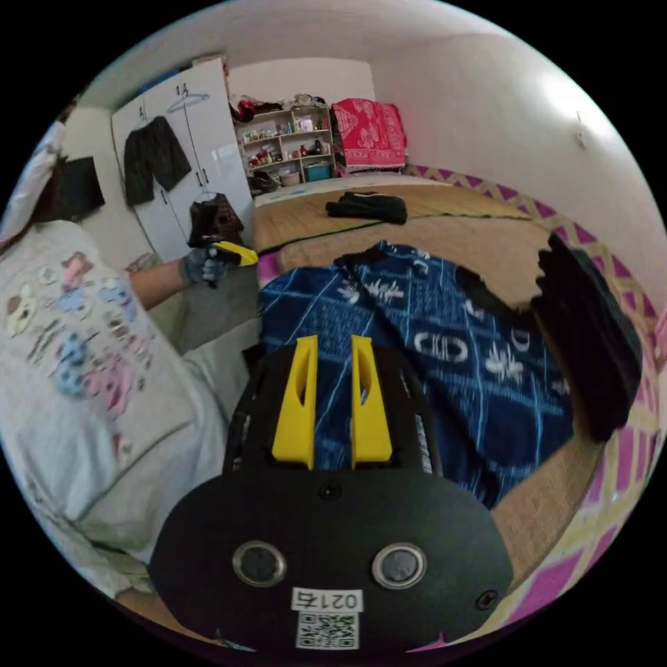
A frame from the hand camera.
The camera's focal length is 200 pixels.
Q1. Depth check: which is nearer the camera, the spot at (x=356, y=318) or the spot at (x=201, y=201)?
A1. the spot at (x=356, y=318)

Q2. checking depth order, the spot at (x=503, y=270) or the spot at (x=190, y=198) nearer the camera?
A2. the spot at (x=503, y=270)

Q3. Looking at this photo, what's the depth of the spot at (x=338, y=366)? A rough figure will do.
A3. around 29 centimeters

